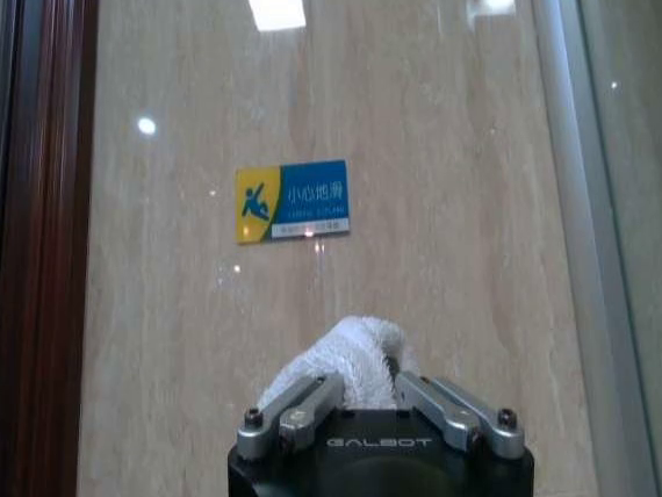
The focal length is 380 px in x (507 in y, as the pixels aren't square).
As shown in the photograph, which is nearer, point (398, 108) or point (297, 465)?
point (297, 465)

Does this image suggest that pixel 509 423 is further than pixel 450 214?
No

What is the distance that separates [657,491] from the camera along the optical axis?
0.311 meters

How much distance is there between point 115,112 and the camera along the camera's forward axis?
0.419 metres

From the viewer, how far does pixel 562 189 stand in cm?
37.7

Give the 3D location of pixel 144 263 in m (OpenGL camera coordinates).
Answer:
(-0.190, -0.011, -0.394)

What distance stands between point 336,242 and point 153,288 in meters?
0.188

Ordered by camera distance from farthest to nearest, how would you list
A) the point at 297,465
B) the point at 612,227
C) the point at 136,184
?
the point at 136,184, the point at 612,227, the point at 297,465

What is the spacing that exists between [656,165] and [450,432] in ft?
1.176

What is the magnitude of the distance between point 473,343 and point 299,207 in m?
0.201

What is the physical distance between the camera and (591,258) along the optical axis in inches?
13.93

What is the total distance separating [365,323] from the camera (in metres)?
0.191

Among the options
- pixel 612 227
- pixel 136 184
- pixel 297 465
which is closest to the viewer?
pixel 297 465

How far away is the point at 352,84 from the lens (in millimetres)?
409

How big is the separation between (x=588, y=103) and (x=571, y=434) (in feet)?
0.806

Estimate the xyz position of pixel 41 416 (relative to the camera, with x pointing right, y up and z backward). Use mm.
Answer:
(-269, -117, -363)

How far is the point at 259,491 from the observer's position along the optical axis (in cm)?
10.5

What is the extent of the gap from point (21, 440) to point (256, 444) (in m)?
0.371

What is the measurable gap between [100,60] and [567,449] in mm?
571

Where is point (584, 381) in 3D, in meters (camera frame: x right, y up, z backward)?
(0.244, -0.096, -0.351)

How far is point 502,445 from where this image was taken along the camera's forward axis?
0.380ft

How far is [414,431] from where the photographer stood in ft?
0.424

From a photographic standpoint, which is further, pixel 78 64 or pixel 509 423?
pixel 78 64
